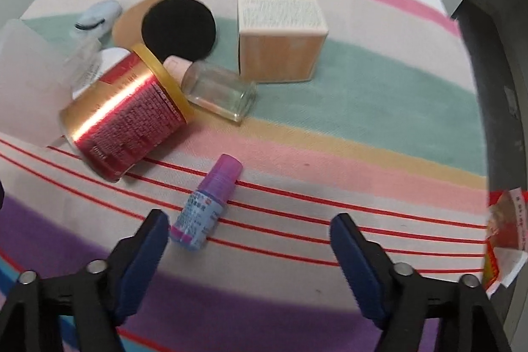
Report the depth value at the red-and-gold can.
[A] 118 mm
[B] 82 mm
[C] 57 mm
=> A
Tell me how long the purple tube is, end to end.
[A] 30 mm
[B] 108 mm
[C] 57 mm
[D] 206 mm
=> C
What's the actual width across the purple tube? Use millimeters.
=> 19 mm
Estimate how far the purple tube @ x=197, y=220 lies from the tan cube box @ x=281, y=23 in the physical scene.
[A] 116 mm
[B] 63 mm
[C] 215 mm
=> A
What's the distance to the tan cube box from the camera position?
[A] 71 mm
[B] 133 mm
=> B
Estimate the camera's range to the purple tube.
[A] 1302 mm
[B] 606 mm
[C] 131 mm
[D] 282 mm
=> C
